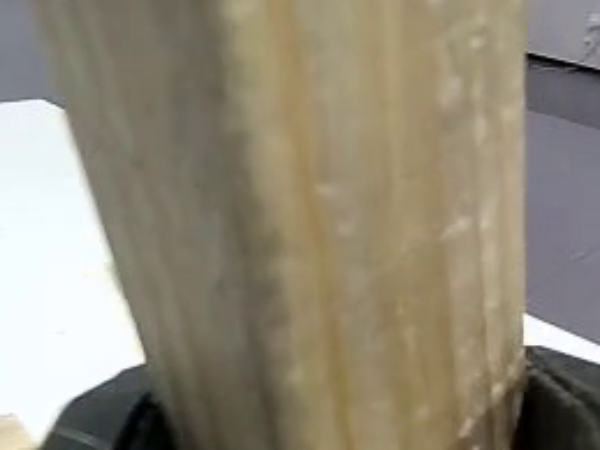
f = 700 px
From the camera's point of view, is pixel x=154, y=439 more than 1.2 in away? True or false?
True
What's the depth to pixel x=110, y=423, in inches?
Around 2.8 in
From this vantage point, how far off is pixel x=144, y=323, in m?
Around 0.068 m
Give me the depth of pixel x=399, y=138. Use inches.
Around 2.4 in
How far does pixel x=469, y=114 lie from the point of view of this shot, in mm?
Around 67 mm
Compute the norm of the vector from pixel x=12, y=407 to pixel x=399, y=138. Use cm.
Around 28.2 cm
